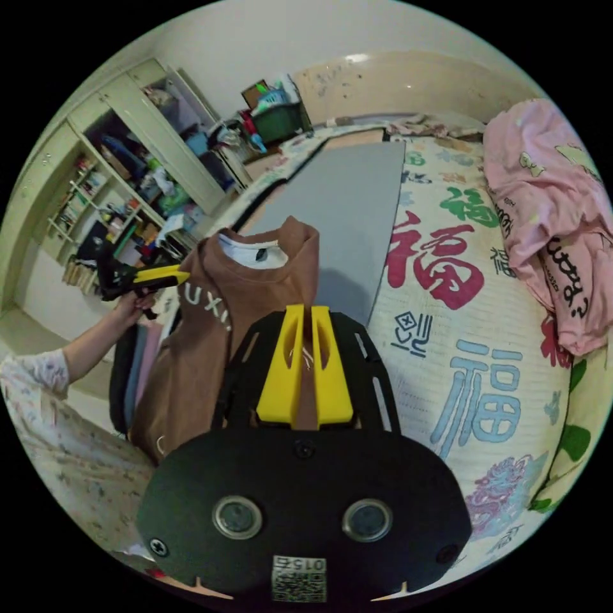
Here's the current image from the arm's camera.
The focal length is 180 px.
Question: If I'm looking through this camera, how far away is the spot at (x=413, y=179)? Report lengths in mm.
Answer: 413 mm

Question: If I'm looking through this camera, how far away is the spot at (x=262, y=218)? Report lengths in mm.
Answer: 607 mm

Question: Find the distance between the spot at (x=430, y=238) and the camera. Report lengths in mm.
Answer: 309 mm

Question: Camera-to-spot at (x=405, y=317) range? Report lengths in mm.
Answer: 270 mm

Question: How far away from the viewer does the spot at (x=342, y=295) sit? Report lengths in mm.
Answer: 328 mm

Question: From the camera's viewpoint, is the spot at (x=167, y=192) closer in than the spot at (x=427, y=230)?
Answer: No

